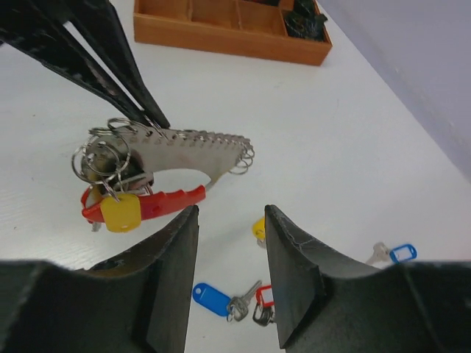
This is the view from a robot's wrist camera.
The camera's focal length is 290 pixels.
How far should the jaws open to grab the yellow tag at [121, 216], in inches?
0.8 inches
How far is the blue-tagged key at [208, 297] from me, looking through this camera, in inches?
12.4 inches
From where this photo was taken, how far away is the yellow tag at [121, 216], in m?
0.169 metres
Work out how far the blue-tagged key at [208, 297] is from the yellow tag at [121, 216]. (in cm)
18.6 centimetres
